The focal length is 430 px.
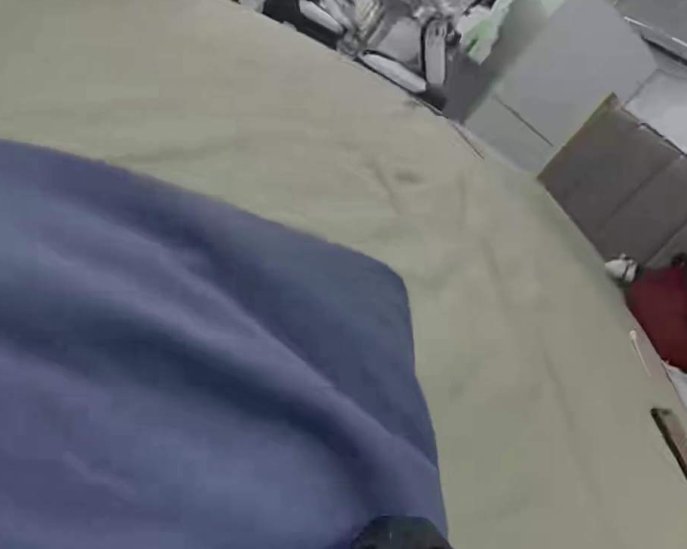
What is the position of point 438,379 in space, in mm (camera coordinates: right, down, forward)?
(50, 55, 216)

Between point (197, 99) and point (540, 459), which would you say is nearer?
point (540, 459)

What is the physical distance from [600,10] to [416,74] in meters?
1.392

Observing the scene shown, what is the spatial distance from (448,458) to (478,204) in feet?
1.346

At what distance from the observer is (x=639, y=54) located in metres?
2.391

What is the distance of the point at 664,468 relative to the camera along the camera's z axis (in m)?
0.293

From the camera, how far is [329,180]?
32.3cm

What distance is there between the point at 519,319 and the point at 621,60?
3.221m

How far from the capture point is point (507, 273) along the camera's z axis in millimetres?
395

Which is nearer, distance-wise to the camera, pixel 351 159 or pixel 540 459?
pixel 540 459

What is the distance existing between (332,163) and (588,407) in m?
0.291

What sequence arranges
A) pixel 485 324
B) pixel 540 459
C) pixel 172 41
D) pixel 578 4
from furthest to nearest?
pixel 578 4 > pixel 172 41 > pixel 485 324 > pixel 540 459

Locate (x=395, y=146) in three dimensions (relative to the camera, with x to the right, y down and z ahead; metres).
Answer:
(0.058, -0.154, 0.499)

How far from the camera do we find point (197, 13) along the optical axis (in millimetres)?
546

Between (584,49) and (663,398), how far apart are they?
9.703 feet

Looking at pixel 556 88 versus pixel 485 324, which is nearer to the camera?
pixel 485 324

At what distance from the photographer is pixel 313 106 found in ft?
1.467

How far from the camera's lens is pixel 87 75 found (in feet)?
0.843

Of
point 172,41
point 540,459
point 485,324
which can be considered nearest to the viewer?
point 540,459

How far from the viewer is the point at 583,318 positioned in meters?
0.454

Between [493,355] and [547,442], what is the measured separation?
68mm

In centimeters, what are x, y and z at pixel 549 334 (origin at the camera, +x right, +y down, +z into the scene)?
(18.3, 5.1, 35.0)

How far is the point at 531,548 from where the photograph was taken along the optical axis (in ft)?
0.517
